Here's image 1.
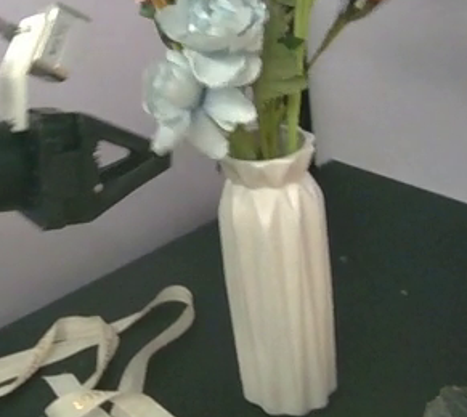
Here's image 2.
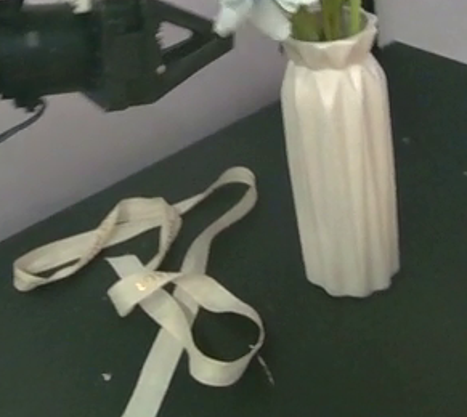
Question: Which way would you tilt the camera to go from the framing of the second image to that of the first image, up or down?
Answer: up

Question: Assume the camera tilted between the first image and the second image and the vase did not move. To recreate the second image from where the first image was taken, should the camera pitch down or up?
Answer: down

